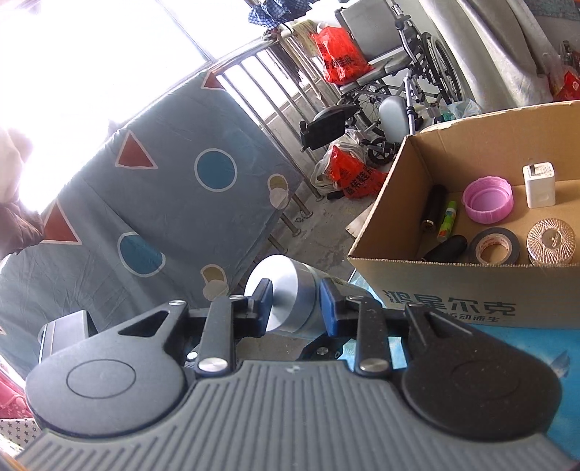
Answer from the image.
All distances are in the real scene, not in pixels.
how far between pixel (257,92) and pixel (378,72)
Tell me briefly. Straight-line distance, pixel (257,92) to pixel (378,72): 0.755 metres.
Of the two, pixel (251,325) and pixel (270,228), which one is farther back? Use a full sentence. Out of pixel (251,325) and pixel (270,228), the one further from the camera is pixel (270,228).
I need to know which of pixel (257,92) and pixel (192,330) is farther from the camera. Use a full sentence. Between pixel (257,92) and pixel (192,330), the greater distance from the camera belongs to pixel (257,92).
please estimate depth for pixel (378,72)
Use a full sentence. Pixel (378,72) lies at roughly 1.133 metres from the camera.
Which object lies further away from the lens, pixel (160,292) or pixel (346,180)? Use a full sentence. For pixel (160,292) versus pixel (346,180), the deeper object is pixel (346,180).
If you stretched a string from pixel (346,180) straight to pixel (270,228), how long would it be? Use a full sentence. The straight-line distance between pixel (346,180) and pixel (270,228) is 0.488 metres.
